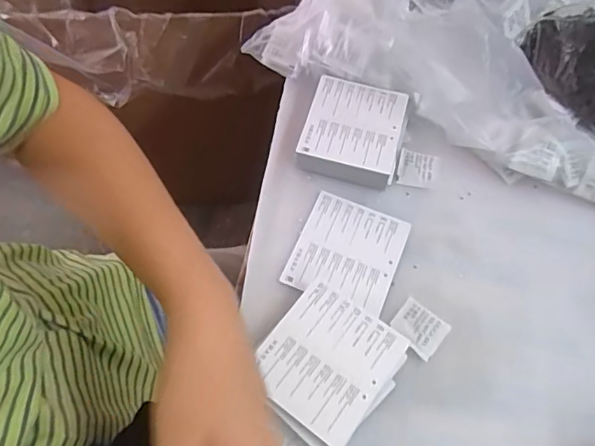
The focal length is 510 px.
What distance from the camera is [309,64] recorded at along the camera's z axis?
0.525 meters

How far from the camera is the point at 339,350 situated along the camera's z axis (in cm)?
38.7

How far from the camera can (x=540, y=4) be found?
54.0 centimetres

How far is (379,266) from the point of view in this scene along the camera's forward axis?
0.447m

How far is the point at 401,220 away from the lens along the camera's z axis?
1.534 ft

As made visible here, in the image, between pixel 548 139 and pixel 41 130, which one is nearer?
pixel 41 130

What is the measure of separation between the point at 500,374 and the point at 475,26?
0.305 m

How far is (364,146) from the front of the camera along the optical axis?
481mm

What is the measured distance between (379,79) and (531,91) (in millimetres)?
145

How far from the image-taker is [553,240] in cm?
46.6

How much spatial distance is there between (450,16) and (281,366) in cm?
35.4

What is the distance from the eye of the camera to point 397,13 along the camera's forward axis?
19.48 inches

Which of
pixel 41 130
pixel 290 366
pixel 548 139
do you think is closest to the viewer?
pixel 41 130

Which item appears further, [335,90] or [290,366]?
[335,90]

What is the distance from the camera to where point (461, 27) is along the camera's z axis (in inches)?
18.46

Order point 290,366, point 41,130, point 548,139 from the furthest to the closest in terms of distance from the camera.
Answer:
point 548,139, point 290,366, point 41,130

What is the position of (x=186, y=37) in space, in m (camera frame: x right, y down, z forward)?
(-0.187, -0.312, 0.855)

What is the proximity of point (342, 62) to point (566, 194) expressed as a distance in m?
0.250

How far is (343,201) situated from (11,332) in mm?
293

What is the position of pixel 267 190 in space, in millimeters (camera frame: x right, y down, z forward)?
(-29, -31, 485)

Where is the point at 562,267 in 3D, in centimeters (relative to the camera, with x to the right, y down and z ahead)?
(23.8, 4.0, 45.4)

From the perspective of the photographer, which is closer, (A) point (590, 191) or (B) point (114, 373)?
(B) point (114, 373)

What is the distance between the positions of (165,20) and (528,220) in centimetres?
64.8
